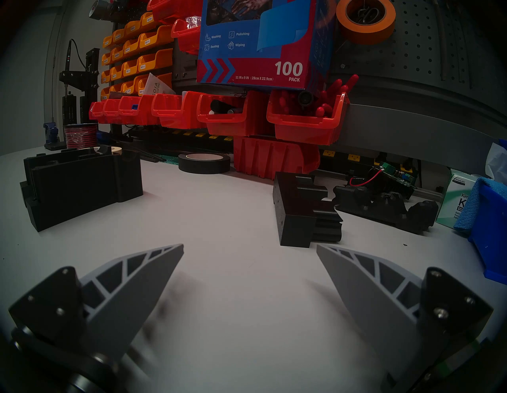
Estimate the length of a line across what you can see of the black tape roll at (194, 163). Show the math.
Actual size ≈ 10.5 cm
Edges: (178, 163), (230, 164)
Size in the image = √((230 - 178)² + (164 - 163)²) = 52 px
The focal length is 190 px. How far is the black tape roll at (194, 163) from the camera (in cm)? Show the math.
Depth = focal length · actual size / size in the image = 190 · 10.5 / 52 = 38.4 cm
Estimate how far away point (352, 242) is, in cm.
18.1
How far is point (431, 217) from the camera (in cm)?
19.3
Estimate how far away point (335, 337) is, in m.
0.091
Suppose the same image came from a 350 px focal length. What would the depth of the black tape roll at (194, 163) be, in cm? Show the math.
Depth = focal length · actual size / size in the image = 350 · 10.5 / 52 = 70.7 cm
